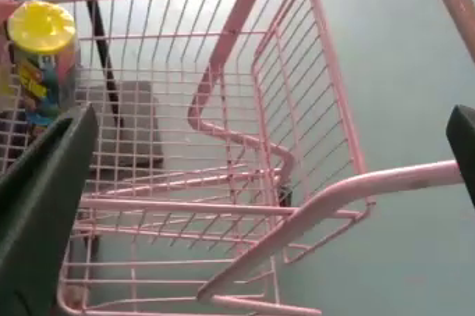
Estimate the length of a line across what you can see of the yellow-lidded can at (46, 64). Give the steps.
Physical span ≈ 6.9 cm
Opposite edges: (17, 71), (76, 58)
Span in the image = √((76 − 17)² + (71 − 58)²) = 60 px
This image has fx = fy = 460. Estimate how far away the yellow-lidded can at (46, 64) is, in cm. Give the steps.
Distance from the camera = focal length × physical span ÷ span in the image = 460 × 6.9 ÷ 60 = 52.9 cm
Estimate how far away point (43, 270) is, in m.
0.089
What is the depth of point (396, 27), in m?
1.818
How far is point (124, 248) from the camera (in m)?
1.214
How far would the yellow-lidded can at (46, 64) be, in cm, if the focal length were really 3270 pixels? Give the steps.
Distance from the camera = focal length × physical span ÷ span in the image = 3270 × 6.9 ÷ 60 = 376.1 cm
